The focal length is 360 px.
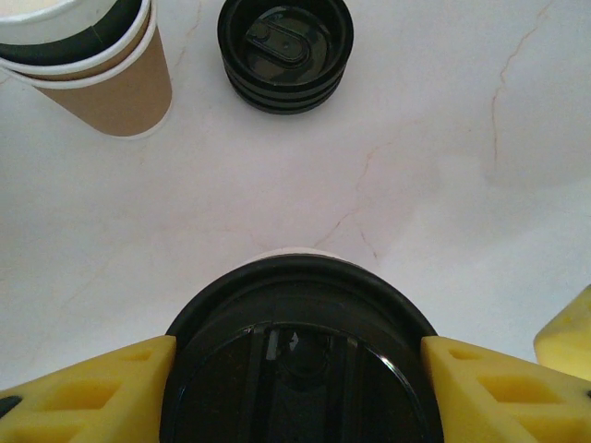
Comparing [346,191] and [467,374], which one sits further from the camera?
[346,191]

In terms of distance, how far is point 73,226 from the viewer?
0.809 ft

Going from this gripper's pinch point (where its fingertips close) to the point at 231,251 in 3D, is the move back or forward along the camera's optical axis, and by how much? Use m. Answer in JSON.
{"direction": "forward", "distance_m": 0.160}

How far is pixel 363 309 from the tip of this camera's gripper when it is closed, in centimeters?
2.0

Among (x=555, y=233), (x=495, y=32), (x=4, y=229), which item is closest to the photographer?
(x=4, y=229)

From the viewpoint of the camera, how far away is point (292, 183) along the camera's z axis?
0.27 meters

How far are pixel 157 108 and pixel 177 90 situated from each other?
4.0cm

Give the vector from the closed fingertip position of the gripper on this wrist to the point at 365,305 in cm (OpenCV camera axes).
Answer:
(1.7, -1.2, 0.5)

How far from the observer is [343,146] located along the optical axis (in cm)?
27.7

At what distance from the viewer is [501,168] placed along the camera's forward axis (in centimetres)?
28.6

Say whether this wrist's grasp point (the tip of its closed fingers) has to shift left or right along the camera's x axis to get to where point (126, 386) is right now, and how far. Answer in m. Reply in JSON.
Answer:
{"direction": "left", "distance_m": 0.034}

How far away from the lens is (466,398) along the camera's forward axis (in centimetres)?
6.8

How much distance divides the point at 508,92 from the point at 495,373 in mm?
303

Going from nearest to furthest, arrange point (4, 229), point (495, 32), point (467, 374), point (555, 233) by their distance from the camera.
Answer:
point (467, 374), point (4, 229), point (555, 233), point (495, 32)

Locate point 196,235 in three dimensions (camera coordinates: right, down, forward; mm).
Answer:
(-70, 10, 253)

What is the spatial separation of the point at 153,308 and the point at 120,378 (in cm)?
18.3

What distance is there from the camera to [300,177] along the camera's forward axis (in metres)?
0.27

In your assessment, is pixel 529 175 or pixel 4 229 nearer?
pixel 4 229

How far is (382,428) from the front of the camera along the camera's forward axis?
0.08m

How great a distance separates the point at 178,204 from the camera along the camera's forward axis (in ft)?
0.84

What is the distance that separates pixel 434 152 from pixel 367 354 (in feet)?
0.77

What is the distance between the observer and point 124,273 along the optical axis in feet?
0.80

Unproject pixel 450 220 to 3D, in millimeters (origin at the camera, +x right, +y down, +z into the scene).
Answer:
(116, -1, 273)

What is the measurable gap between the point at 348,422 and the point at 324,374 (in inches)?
0.45

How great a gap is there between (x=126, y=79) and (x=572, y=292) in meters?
0.33

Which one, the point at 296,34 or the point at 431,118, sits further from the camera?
the point at 431,118

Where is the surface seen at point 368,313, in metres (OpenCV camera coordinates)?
(0.019, 0.024, 0.095)
